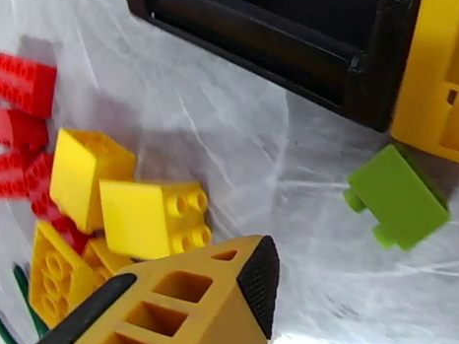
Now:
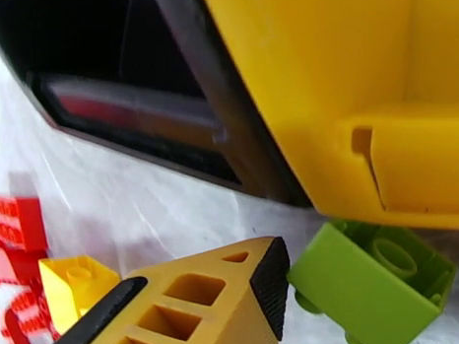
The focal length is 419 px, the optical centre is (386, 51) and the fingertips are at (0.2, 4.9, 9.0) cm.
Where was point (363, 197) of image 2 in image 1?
[433, 132]
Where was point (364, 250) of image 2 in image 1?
[411, 167]
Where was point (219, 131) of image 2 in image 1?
[355, 66]
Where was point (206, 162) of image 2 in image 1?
[308, 82]
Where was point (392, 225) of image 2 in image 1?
[436, 155]
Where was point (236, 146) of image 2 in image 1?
[363, 79]
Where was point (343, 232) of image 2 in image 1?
[399, 152]
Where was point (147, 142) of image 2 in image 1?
[254, 54]
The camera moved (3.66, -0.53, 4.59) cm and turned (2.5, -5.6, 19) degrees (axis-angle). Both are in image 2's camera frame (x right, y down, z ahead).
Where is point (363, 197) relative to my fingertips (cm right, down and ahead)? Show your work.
In image 1: (433, 132)
Lens distortion: small
Without the rotation = (433, 132) rotated by (-2.5, 5.6, -19) degrees = (503, 125)
Disparity in x = 503 - 363 = 140 px
Pixels from centre = 503 - 386 = 117 px
Depth = (focal length * move right - pixels from centre * move ahead) / disparity = (419 * 3.66 - 117 * 4.59) / 140 = (1533.54 - 537.03) / 140 = 996.51 / 140 = 7.1 cm
Right of the camera = (x - centre x) * depth / focal length = (363 - 386) * 7.1 / 419 = -0.4 cm
Down from the camera = (y - centre y) * depth / focal length = (197 - 51) * 7.1 / 419 = 2.5 cm
From the fingertips = (right, down, depth) - fingertips = (-0.4, 2.5, 7.1) - (0.2, 4.9, 9.0) = (-0.6, -2.4, -1.9) cm
Between the fingers? no
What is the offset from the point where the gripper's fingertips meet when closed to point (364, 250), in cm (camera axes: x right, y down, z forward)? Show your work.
In image 1: (411, 167)
Lens distortion: small
Without the rotation = (411, 167) rotated by (-2.5, 5.6, -19) degrees = (493, 167)
Disparity in x = 493 - 364 = 129 px
Pixels from centre = 493 - 386 = 107 px
Depth = (focal length * move right - pixels from centre * move ahead) / disparity = (419 * 3.66 - 107 * 4.59) / 129 = (1533.54 - 491.13) / 129 = 1042.41 / 129 = 8.1 cm
Right of the camera ≈ -0.4 cm
Down from the camera ≈ 4.2 cm
From the fingertips = (right, down, depth) - fingertips = (-0.4, 4.2, 8.1) - (0.2, 4.9, 9.0) = (-0.6, -0.7, -0.9) cm
Between the fingers? maybe
